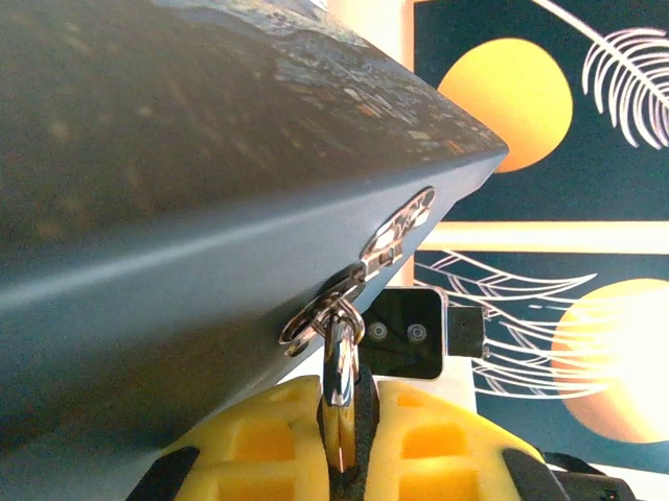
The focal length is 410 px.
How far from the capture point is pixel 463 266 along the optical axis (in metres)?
0.60

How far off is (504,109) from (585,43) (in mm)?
121

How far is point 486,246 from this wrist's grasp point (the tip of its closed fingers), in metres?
0.55

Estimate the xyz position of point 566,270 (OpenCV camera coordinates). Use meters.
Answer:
(0.322, 0.025, 0.566)

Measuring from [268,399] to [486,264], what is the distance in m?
0.57

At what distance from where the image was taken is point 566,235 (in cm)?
56.0

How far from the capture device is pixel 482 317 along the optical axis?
0.628 ft

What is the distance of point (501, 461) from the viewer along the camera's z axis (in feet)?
0.20

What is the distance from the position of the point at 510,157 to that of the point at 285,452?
0.58m

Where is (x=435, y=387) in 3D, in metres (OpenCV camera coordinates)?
(0.046, 0.061, 0.186)

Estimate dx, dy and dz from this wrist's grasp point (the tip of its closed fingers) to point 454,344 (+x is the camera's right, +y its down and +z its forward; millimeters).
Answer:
(55, 8, 97)

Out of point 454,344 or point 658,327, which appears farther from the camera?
point 658,327

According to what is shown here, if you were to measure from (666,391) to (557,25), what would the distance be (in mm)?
507

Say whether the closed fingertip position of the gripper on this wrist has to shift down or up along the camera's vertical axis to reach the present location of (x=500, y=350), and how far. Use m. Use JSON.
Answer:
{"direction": "down", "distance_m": 0.109}

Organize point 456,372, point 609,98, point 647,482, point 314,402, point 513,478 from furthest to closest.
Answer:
point 647,482 > point 609,98 > point 456,372 > point 314,402 > point 513,478

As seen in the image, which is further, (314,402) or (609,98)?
(609,98)

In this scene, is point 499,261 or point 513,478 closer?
point 513,478

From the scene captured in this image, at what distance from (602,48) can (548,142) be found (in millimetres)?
127

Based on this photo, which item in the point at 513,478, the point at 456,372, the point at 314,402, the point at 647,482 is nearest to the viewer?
the point at 513,478

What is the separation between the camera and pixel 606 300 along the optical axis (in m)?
0.56

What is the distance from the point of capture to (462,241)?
23.59 inches

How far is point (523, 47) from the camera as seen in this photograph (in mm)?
543

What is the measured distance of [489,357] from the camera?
61.0 centimetres

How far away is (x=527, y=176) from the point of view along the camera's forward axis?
0.56 m

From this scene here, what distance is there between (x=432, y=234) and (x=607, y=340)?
0.915ft

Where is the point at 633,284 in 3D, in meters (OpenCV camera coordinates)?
(0.400, 0.042, 0.544)

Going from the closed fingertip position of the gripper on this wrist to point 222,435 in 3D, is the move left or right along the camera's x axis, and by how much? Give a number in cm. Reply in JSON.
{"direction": "left", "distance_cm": 1.9}
